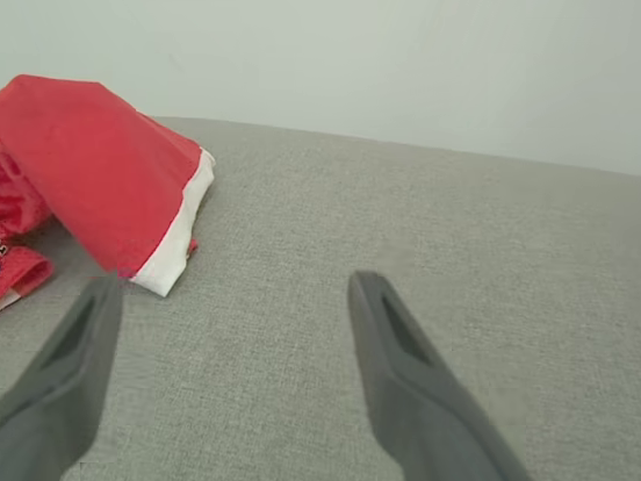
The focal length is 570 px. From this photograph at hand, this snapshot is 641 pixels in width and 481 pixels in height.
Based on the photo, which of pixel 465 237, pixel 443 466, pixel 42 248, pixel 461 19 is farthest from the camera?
pixel 461 19

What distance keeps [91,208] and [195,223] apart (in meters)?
0.091

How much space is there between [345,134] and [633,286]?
41.5 cm

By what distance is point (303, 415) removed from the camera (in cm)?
23.4

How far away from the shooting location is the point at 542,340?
0.282 meters

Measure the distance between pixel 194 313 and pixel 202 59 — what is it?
473mm

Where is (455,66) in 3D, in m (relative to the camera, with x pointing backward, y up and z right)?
(-0.644, 0.186, 0.141)

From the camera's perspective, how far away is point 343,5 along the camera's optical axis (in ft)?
2.064

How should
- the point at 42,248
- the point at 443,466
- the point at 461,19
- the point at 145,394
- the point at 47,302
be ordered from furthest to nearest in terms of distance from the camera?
the point at 461,19 > the point at 42,248 > the point at 47,302 > the point at 145,394 > the point at 443,466

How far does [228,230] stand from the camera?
342 mm

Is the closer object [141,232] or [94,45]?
[141,232]

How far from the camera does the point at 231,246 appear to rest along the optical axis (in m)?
0.326

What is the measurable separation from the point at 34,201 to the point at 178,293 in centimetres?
8.8

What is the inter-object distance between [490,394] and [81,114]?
241mm

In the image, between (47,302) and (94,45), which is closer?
(47,302)

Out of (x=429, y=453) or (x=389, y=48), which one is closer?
(x=429, y=453)

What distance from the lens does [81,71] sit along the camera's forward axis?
27.11 inches

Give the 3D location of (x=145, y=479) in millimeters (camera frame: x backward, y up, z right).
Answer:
(-202, -92, -67)

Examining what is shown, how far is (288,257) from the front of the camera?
322 mm

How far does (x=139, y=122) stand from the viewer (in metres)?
0.322

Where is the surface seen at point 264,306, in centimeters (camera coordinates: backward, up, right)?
(-28.4, -3.4, -2.9)

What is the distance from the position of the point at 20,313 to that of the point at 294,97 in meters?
0.477

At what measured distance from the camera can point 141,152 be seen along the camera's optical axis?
30.4 cm
